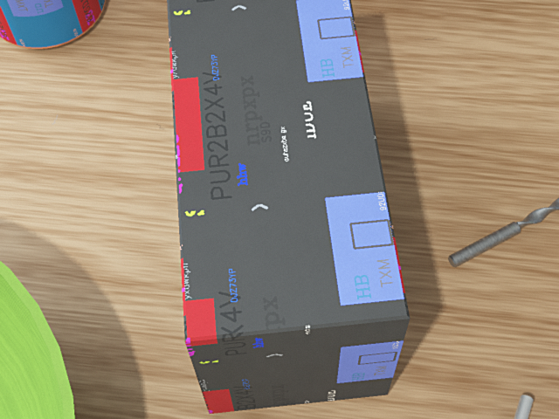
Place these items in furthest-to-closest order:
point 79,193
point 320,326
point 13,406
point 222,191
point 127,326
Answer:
point 79,193, point 127,326, point 13,406, point 222,191, point 320,326

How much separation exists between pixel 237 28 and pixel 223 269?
0.289 ft

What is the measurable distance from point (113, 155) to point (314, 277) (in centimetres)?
13.8

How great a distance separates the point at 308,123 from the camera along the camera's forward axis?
273mm

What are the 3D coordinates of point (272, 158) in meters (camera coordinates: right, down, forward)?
(-0.002, -0.016, 0.267)

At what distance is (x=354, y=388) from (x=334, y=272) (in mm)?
62

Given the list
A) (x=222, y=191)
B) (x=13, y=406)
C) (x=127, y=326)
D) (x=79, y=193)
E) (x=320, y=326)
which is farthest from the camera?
(x=79, y=193)

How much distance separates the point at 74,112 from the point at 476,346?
187mm

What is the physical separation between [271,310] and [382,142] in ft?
0.435

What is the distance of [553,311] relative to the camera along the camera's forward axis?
1.046 ft

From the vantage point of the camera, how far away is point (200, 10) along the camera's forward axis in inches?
11.63

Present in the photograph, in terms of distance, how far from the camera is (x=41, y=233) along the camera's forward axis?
33.9cm

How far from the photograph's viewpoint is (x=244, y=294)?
0.245 meters

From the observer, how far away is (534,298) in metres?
0.321

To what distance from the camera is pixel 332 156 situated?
0.267 m

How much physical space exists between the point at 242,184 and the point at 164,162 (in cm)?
9.8

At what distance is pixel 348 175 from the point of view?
0.263m

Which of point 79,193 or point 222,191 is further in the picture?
point 79,193

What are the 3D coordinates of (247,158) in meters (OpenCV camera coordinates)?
(-0.010, -0.016, 0.267)

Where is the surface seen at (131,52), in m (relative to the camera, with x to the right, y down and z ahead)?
(-0.064, -0.068, 0.380)

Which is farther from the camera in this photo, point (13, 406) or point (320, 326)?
point (13, 406)

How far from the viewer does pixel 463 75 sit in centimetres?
37.1

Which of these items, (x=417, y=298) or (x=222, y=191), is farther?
(x=417, y=298)
